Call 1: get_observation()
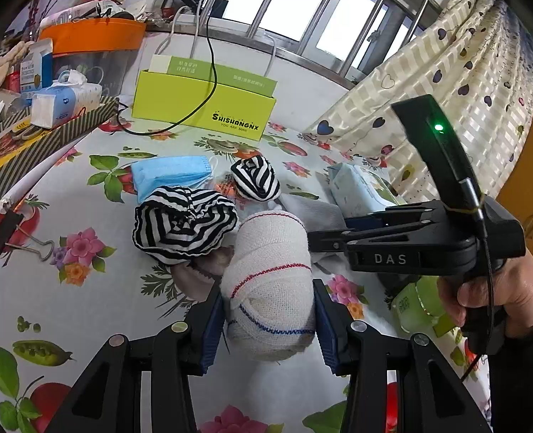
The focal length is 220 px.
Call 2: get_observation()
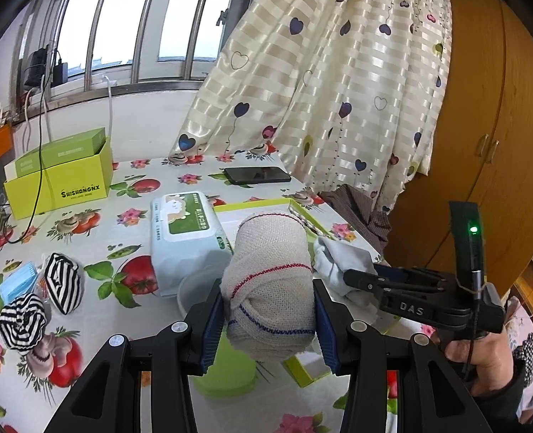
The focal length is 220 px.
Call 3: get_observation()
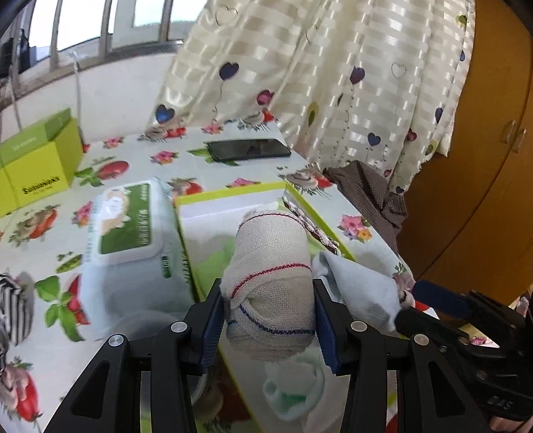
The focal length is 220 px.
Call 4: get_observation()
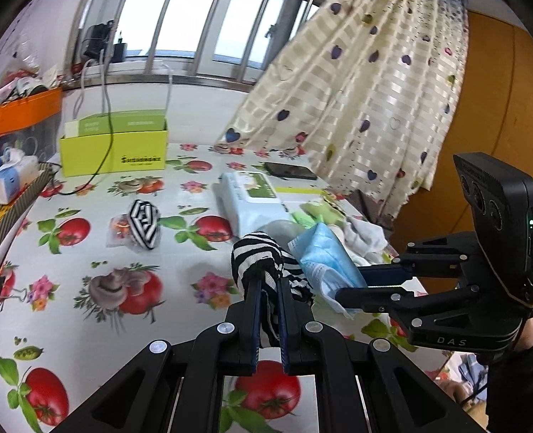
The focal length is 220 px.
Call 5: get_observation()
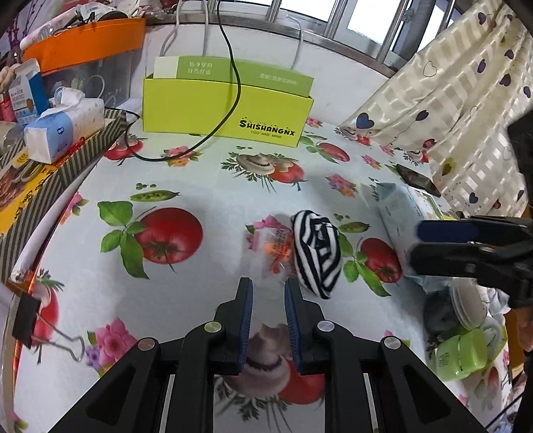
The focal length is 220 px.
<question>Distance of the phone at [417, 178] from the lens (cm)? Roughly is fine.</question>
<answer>44 cm</answer>
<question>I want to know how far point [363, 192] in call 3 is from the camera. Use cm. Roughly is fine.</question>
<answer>54 cm</answer>
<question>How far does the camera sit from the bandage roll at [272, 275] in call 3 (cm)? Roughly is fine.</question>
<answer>10 cm</answer>
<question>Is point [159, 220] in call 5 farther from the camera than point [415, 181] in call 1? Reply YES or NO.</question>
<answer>NO</answer>
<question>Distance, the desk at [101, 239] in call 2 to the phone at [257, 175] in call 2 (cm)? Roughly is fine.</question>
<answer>36 cm</answer>
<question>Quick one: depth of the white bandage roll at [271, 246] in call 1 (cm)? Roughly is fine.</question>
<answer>11 cm</answer>
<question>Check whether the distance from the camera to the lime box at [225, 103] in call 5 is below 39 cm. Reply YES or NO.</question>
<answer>YES</answer>
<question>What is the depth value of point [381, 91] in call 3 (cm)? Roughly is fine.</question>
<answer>50 cm</answer>
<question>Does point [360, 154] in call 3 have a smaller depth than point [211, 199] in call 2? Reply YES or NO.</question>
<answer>NO</answer>
